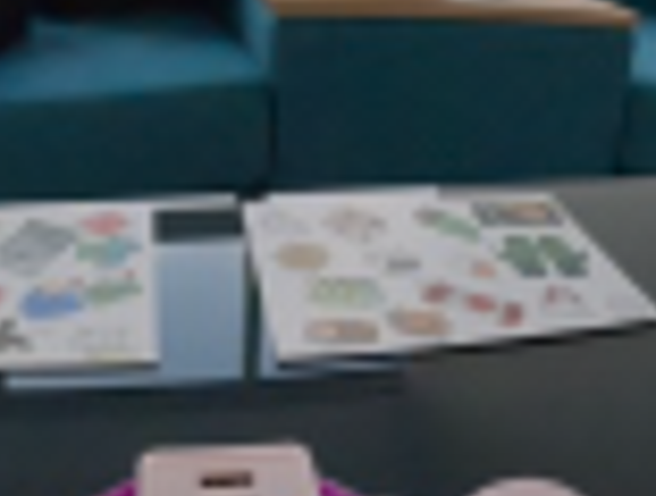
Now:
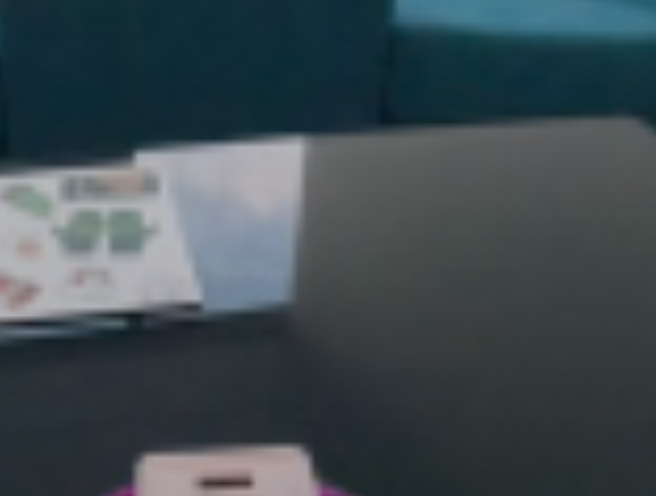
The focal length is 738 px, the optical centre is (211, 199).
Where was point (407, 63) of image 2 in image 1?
[641, 117]
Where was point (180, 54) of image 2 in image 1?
[453, 97]
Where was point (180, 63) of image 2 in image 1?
[452, 105]
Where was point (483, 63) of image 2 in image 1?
out of view
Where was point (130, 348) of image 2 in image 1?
[633, 361]
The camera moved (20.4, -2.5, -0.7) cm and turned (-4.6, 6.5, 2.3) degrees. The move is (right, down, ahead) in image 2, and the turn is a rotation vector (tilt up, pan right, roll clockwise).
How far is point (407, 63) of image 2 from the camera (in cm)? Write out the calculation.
In image 1: (641, 117)
Lens distortion: too large to triangulate
Estimated depth ~ 87.1 cm
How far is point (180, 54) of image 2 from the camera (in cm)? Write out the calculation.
In image 1: (453, 97)
Lens distortion: too large to triangulate
Estimated depth ~ 79.2 cm
